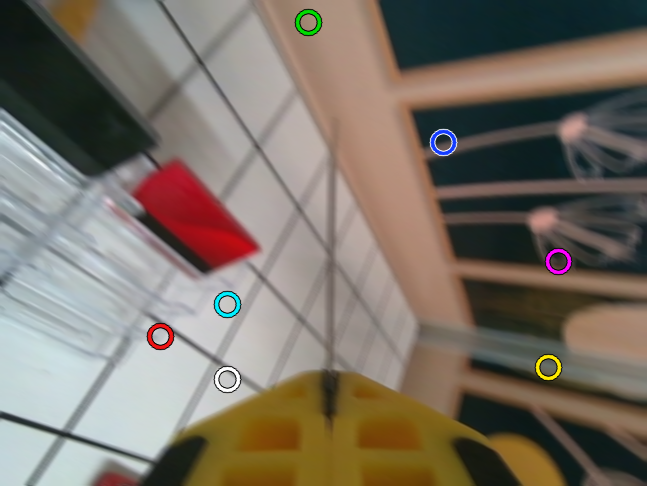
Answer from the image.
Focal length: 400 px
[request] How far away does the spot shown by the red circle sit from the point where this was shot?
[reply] 344 mm
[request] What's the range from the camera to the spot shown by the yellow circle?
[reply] 786 mm
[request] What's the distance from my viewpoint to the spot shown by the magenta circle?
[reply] 579 mm
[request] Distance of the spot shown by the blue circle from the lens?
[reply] 485 mm
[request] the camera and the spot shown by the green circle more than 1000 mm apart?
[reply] no
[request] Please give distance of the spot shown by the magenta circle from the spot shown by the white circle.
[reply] 487 mm
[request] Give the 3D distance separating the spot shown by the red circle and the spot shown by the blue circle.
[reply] 379 mm
